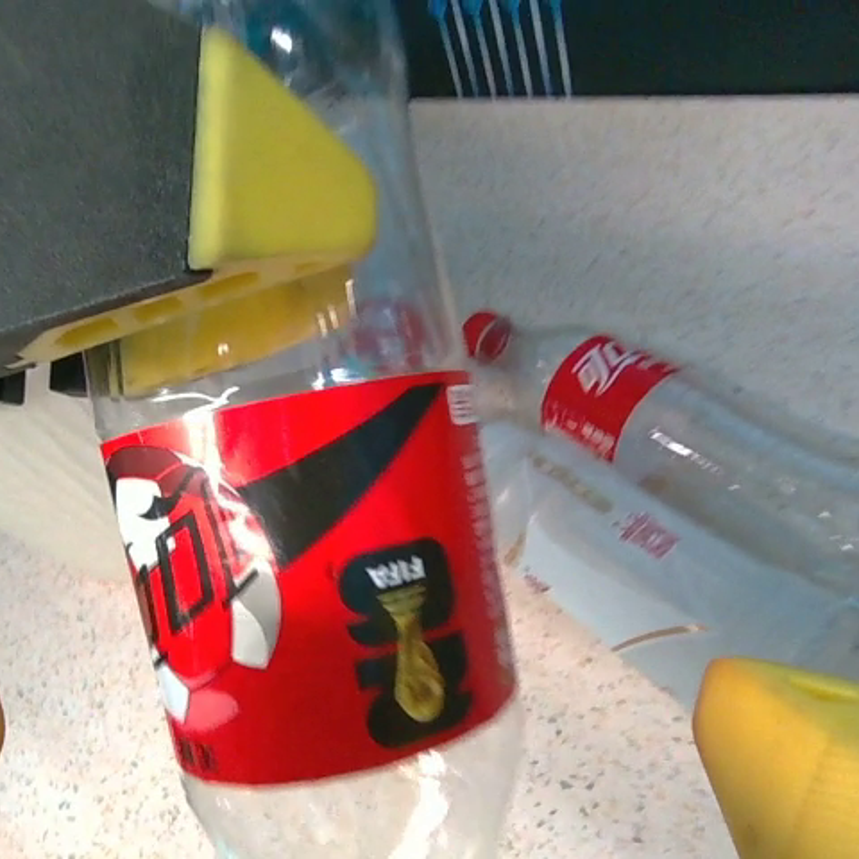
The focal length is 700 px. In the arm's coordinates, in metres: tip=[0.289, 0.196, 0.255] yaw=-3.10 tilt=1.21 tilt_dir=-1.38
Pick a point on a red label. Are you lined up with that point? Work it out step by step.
Red label: pixel (315, 575)
Where the gripper would land if it went straight down: (437, 782)
Error right in the picture ≈ -0.009 m
Error up in the picture ≈ 0.024 m
Picture right, in the arm's axes = (cos(yaw), sin(yaw)) = (cos(-3.10), sin(-3.10)) = (-0.999, -0.042)
Picture up, in the arm's axes = (-sin(yaw), cos(yaw)) = (0.042, -0.999)
Move = error right × picture right + error up × picture up = -0.009 × (-0.999, -0.042) + 0.024 × (0.042, -0.999) = (0.010, -0.024) m
Goal = tip + move = (0.289, 0.196) + (0.010, -0.024) = (0.299, 0.172) m
Distance to move = √(0.010² + (-0.024)²) = 0.026 m
Lined up (within 0.02 m)? 0.026 ≥ 0.02, so no
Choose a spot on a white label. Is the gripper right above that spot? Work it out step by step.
White label: pixel (655, 575)
Where the gripper would land if it went straight down: (437, 782)
Error right in the picture ≈ 0.056 m
Error up in the picture ≈ 0.100 m
Picture right, in the arm's axes = (cos(yaw), sin(yaw)) = (cos(-3.10), sin(-3.10)) = (-0.999, -0.042)
Picture up, in the arm's axes = (-sin(yaw), cos(yaw)) = (0.042, -0.999)
Move = error right × picture right + error up × picture up = 0.056 × (-0.999, -0.042) + 0.100 × (0.042, -0.999) = (-0.052, -0.102) m
Goal = tip + move = (0.289, 0.196) + (-0.052, -0.102) = (0.237, 0.094) m
Distance to move = √((-0.052)² + (-0.102)²) = 0.114 m
Lined up (within 0.02 m)? 0.114 ≥ 0.02, so no
